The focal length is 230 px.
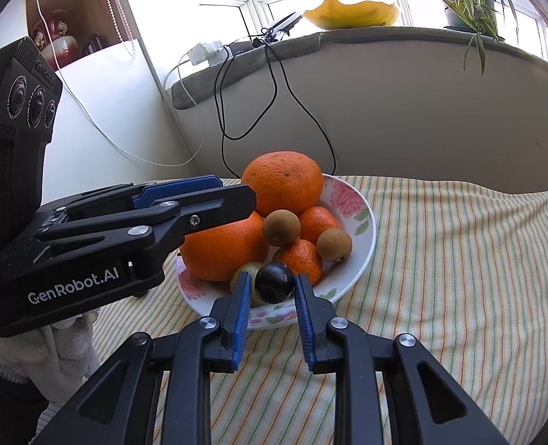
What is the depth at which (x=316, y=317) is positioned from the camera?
0.271 ft

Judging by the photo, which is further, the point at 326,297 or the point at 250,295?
the point at 326,297

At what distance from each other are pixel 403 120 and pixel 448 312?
349 mm

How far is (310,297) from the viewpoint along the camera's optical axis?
0.097 m

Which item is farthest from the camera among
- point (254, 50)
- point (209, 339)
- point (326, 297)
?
point (254, 50)

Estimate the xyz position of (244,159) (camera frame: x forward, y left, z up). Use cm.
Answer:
(56.9, 7.6, 16.2)

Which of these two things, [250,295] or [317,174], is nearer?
[250,295]

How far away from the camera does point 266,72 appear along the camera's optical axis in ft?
1.243

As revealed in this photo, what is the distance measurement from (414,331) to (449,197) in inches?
5.93

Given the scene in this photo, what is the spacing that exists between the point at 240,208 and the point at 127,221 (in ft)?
0.202

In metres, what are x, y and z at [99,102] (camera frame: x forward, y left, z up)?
(0.369, 0.418, 0.291)

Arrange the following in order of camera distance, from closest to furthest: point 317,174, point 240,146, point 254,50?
point 317,174 → point 254,50 → point 240,146

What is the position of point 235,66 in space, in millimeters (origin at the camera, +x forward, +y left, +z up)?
(390, 78, 325)

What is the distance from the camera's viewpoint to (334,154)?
45.6 centimetres

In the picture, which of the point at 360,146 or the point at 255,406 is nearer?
the point at 255,406

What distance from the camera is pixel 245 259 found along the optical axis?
0.545 feet

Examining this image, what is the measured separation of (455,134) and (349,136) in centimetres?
21.9

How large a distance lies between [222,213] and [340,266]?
9.5 centimetres

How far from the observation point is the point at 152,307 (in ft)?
0.668

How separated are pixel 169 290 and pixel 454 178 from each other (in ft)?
1.720

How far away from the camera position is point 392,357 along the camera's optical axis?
61mm

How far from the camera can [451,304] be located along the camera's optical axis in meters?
0.121

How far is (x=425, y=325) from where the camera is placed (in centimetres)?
12.0
